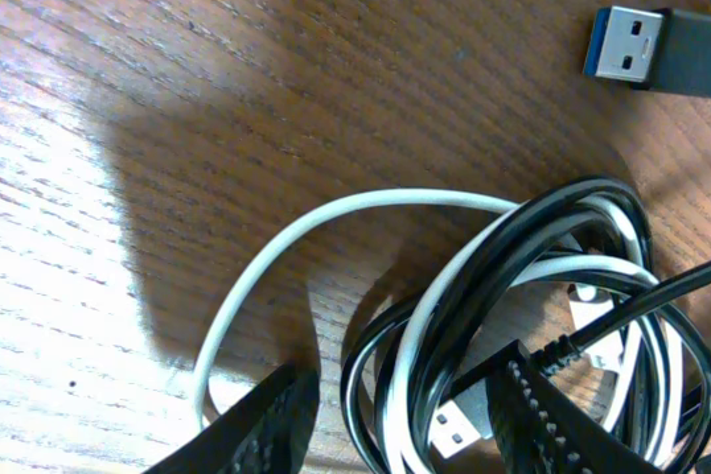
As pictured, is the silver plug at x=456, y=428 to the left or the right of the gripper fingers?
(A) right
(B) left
(A)
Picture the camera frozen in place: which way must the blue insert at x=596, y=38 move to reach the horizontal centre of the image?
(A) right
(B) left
(B)
